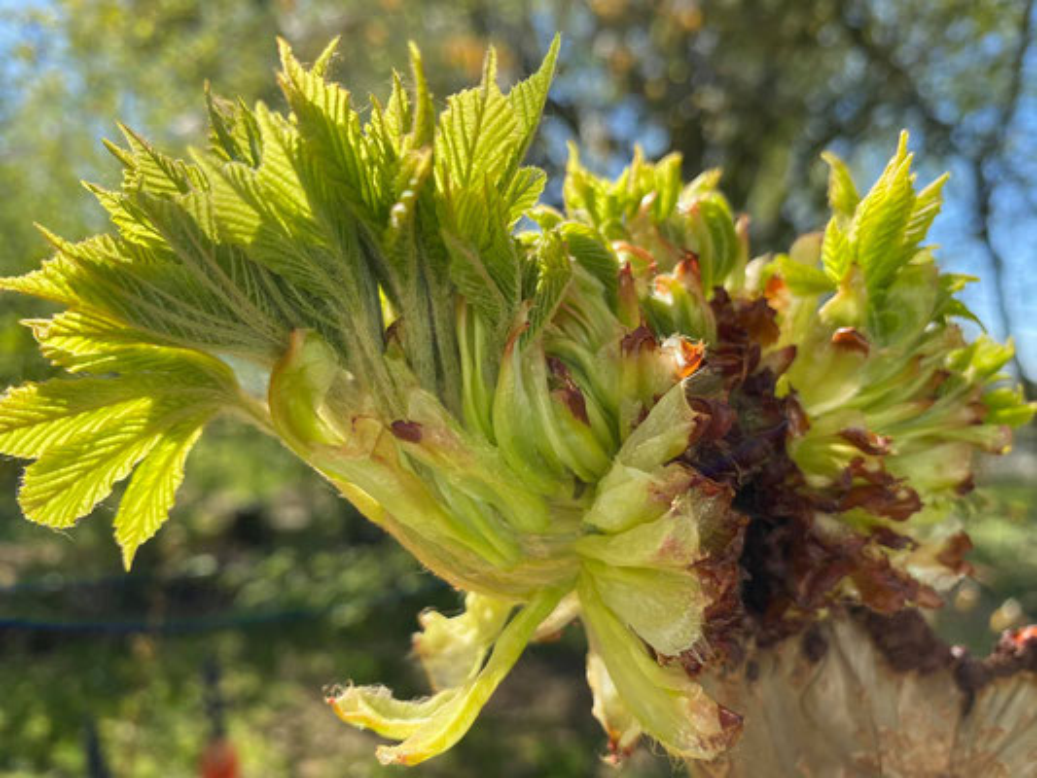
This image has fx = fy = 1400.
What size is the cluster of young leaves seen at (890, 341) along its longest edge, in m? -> around 0.050 m
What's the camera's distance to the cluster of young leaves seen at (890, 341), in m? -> around 0.189 m
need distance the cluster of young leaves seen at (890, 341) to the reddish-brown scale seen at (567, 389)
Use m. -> around 0.050 m
